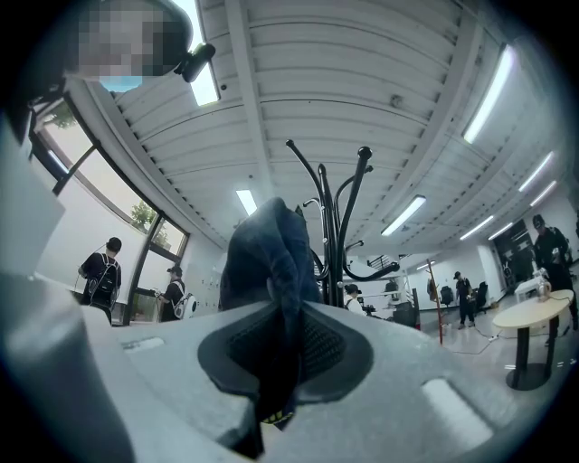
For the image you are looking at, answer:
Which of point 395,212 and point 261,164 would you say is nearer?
point 261,164

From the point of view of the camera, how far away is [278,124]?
46.36 inches

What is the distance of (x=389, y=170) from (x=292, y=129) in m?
1.38

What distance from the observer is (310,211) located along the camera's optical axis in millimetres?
2456

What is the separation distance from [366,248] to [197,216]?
4.37m

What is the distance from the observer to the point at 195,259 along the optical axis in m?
2.72

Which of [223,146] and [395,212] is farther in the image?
[395,212]

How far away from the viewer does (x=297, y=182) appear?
1874mm

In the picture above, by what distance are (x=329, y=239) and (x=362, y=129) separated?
155.3 cm

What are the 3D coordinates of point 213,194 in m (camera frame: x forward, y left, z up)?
(2.118, 1.379, 0.664)

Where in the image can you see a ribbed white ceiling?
(362, 72)

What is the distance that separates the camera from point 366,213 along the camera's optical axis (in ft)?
7.93

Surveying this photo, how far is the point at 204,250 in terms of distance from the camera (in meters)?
3.07

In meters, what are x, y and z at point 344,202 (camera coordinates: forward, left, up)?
(2.189, -0.869, 0.526)

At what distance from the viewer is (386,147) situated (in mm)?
1272

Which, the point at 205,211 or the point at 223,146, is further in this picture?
the point at 205,211

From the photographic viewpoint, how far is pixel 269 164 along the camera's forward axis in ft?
5.01

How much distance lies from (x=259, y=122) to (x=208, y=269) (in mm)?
2811
